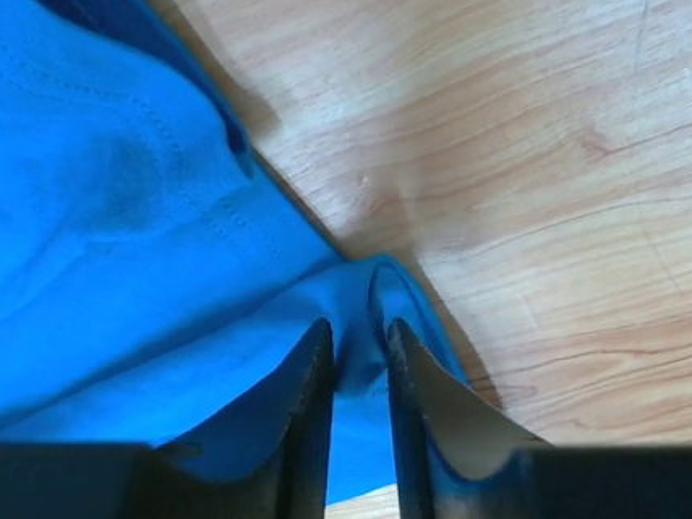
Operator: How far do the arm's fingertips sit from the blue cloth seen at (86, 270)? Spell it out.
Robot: eight centimetres
